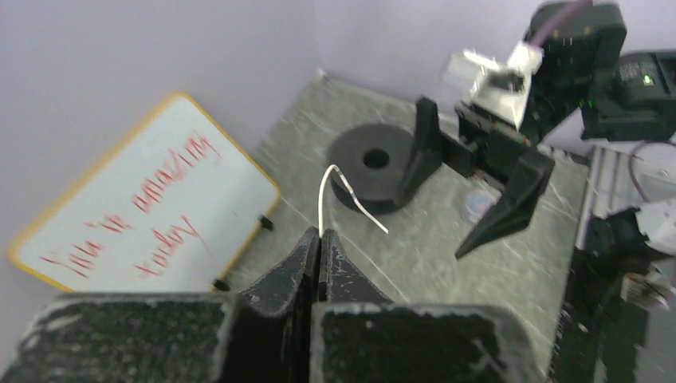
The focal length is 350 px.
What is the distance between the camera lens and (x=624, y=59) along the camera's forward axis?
33.0 cm

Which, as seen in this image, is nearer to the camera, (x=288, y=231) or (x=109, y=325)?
(x=109, y=325)

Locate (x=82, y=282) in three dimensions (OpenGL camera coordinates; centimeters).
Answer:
(-37.6, -13.1, -50.2)

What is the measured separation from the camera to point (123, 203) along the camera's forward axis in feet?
1.754

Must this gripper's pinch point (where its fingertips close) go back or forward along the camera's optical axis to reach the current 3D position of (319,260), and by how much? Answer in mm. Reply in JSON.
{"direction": "back", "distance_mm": 44}

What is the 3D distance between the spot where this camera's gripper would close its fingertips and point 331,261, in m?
0.047

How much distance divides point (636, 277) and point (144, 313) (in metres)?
0.816

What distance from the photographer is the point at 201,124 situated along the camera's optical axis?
61.5 cm

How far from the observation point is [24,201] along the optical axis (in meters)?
0.450

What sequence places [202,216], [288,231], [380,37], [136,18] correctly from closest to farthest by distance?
[136,18] → [202,216] → [288,231] → [380,37]

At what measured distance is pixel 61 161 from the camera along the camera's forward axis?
1.552ft

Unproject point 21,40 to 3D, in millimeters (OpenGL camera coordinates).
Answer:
(-363, 177, -394)

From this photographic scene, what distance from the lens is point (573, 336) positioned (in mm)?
570

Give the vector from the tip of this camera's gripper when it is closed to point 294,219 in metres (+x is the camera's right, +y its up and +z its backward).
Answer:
(-0.084, -0.036, -0.580)

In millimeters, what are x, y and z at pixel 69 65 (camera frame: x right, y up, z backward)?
(-346, 166, -440)

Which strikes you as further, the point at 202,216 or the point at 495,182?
the point at 202,216

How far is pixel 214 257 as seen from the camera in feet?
2.093

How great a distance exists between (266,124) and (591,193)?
74.1 centimetres

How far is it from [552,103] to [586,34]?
0.071 metres

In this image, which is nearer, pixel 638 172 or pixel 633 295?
pixel 633 295

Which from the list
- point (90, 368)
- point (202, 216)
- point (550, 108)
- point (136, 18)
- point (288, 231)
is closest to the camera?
point (90, 368)

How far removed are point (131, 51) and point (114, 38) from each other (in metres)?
0.028

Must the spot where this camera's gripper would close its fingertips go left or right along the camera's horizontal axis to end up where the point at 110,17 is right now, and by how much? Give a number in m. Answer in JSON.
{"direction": "left", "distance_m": 0.302}

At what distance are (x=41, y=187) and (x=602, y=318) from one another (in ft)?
2.910

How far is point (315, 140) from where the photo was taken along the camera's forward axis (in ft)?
2.759

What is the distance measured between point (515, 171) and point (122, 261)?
0.561 m

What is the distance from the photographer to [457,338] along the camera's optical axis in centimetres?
3.2
